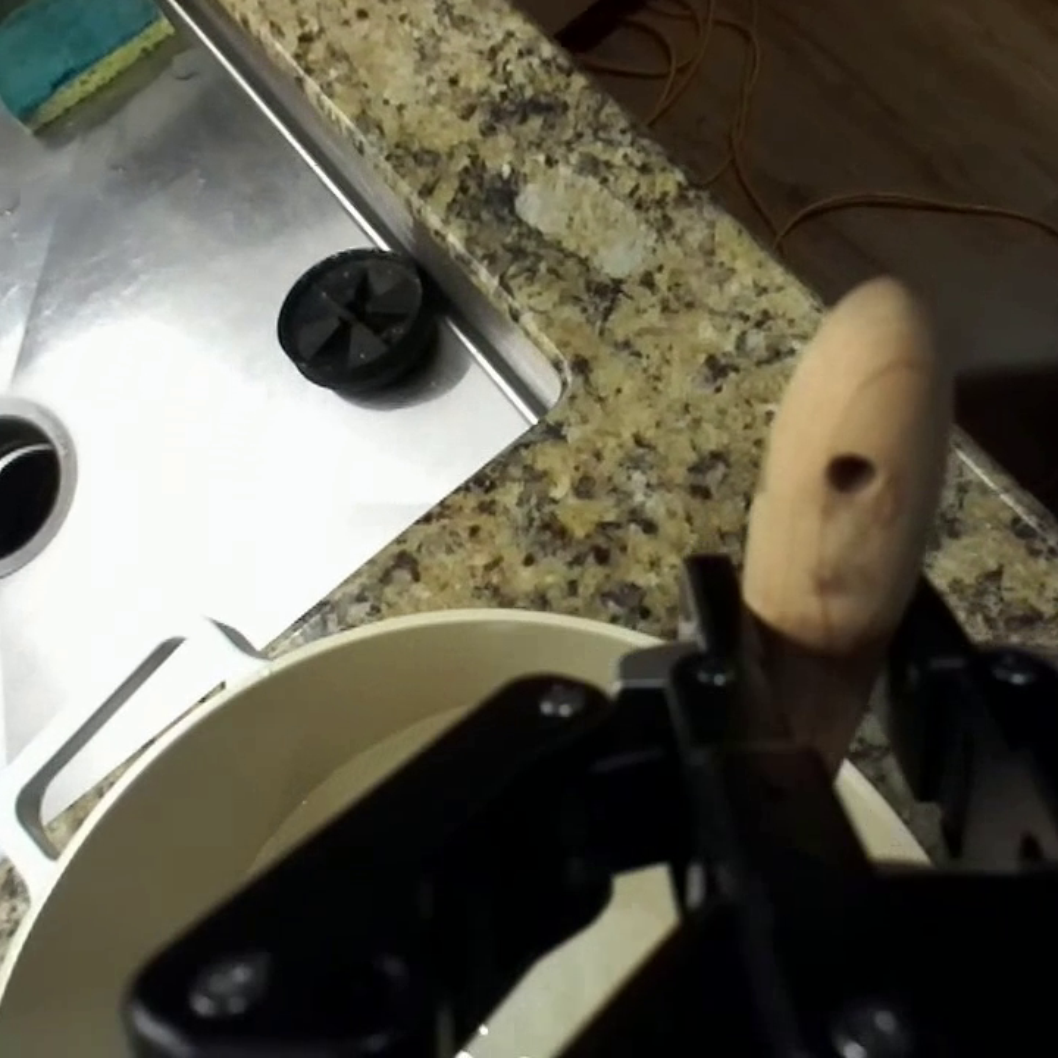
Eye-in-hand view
From the viewpoint of this photo, the sink located at (152, 369) is 62.5 cm away.
A string stretched from the round black stopper located at (357, 322) to the sink located at (152, 369) would measure 14.1 cm.
The physical width of the round black stopper located at (357, 322) comes out to 8.8 cm.
The distance from the camera to the round black stopper located at (357, 322) is 57.6 cm.
